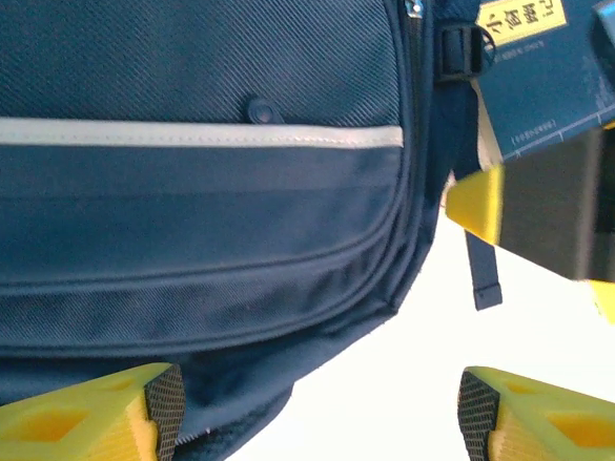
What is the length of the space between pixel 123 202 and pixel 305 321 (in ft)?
0.31

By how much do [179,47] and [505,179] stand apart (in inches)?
5.68

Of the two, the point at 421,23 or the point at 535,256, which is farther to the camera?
the point at 421,23

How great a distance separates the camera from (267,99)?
17.6cm

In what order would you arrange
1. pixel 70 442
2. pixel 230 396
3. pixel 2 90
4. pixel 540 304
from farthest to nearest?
pixel 540 304 → pixel 230 396 → pixel 2 90 → pixel 70 442

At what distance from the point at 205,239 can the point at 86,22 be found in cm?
9.2

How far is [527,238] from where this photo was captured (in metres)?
0.17

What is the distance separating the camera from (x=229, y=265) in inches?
6.55

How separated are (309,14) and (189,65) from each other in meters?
0.06

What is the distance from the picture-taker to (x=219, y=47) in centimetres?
16.9

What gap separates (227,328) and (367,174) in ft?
0.31

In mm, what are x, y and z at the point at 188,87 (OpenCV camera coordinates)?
(-48, -58, 166)

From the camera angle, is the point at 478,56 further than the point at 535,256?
Yes

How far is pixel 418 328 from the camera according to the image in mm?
278

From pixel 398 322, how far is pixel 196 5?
0.21m

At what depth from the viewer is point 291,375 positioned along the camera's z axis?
0.616 ft

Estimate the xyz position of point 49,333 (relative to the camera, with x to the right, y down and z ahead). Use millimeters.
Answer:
(-93, 37, 147)

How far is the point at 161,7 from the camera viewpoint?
0.537 ft

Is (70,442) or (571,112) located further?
(571,112)

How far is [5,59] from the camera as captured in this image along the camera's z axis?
0.14 metres

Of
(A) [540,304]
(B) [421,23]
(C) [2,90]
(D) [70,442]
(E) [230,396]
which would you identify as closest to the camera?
(D) [70,442]

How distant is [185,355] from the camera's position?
0.17 metres

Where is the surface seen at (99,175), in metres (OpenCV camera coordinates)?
(-0.076, -0.020, 0.151)
